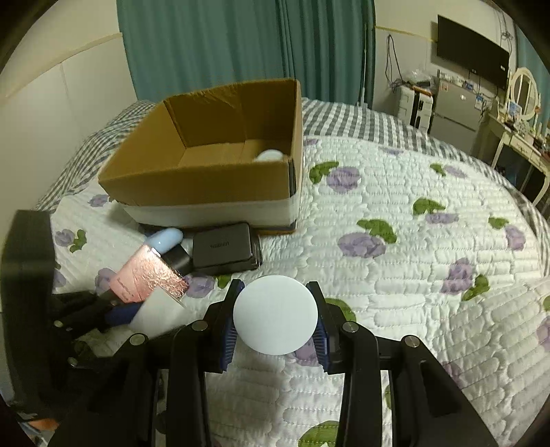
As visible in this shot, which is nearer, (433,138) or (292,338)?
(292,338)

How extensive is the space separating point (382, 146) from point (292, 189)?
0.224 metres

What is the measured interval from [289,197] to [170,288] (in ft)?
0.490

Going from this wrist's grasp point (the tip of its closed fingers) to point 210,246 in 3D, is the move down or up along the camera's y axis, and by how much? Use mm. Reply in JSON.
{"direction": "up", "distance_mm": 22}

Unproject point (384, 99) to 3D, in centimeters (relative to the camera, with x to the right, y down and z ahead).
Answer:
(99.7, -119.7, 147.3)

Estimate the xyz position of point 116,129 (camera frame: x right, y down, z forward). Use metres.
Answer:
(-0.433, -0.279, 0.409)

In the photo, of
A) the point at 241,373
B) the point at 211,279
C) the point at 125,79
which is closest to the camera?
the point at 241,373

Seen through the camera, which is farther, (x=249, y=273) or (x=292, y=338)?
(x=249, y=273)

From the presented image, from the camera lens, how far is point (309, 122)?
1.127ft

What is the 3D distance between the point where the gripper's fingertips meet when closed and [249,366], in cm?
8.1

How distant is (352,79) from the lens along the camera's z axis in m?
1.531

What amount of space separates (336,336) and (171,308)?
0.144 meters

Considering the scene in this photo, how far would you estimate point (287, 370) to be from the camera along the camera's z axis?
0.475 ft

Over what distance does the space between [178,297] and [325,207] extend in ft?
0.638

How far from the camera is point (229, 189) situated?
17.1 centimetres

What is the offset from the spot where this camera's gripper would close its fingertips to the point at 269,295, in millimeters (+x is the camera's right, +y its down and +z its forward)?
(-3, -10, -43)

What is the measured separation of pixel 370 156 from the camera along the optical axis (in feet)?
0.902

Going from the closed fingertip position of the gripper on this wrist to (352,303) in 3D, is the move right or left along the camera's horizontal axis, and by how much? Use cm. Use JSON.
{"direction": "right", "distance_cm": 6.3}

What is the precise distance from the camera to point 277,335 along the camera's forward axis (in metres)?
0.081

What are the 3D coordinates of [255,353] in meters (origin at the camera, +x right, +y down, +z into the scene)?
(-0.016, 0.103, 0.156)

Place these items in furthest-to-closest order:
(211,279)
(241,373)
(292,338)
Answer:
(211,279) → (241,373) → (292,338)

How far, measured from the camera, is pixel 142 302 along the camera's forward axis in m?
0.156

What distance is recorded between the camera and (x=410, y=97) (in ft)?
3.404

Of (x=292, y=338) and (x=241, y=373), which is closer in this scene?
(x=292, y=338)

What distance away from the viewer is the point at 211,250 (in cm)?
20.3

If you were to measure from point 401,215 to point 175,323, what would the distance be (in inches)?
10.21

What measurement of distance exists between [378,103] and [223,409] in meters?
2.182
